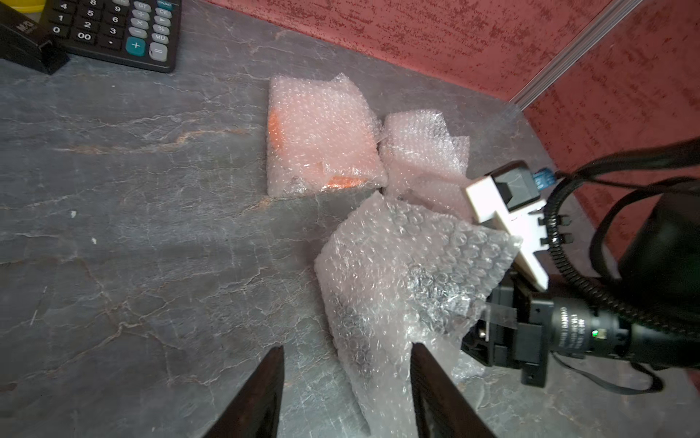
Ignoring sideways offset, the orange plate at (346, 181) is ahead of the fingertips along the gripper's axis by 8.8 in.
